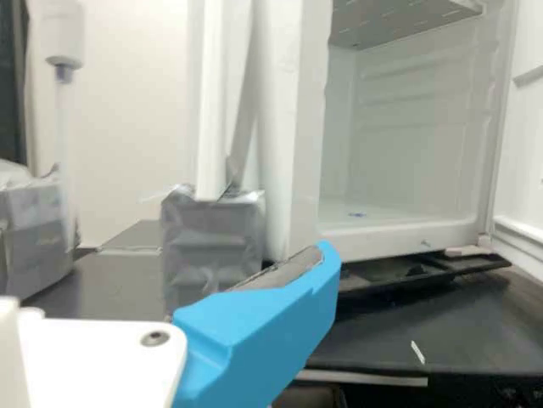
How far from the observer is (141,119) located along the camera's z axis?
104.1 centimetres

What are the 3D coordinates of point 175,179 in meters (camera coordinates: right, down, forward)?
(-0.286, -0.069, 1.061)

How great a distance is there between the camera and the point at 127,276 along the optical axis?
448 millimetres

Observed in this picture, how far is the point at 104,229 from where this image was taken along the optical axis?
3.502ft

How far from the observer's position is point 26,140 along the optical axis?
1.08 meters

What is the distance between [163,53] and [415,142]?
0.75m

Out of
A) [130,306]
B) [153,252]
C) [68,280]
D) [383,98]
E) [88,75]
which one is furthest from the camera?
[88,75]

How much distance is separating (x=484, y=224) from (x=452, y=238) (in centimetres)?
6.1

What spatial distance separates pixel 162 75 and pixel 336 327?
0.92 meters

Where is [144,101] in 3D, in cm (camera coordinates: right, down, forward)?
(-36.3, -28.5, 103.7)

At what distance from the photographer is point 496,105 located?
1.587ft

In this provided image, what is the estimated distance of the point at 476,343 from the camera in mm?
312

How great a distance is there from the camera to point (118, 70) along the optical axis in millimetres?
1027

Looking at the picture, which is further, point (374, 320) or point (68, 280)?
point (68, 280)

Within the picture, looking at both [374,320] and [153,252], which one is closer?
[374,320]

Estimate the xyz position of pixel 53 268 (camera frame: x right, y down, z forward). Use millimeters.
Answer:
(-241, 70, 407)

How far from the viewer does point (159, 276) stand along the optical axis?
1.477 feet

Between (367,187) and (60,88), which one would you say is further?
(367,187)

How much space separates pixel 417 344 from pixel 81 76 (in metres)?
1.08

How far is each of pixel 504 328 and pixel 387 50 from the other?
479 millimetres

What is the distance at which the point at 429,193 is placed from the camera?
0.57 metres

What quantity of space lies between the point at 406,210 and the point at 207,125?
1.241 feet

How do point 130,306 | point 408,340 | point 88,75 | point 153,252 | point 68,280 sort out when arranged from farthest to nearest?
point 88,75 > point 153,252 > point 68,280 > point 130,306 > point 408,340
